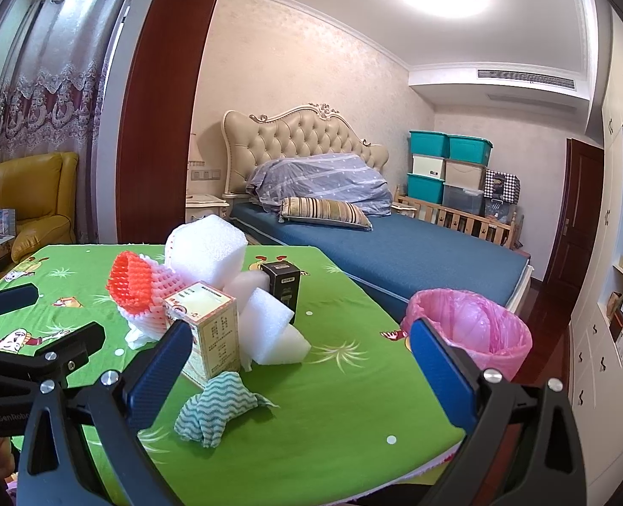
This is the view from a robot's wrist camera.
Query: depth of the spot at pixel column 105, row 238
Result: Roughly 51.7 in.
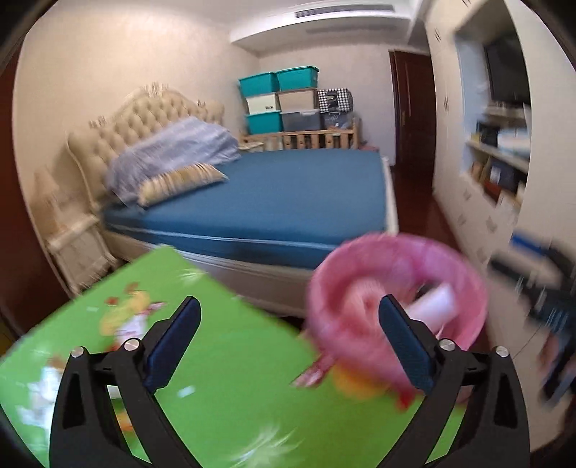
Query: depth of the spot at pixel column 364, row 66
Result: Roughly 105.5 in.
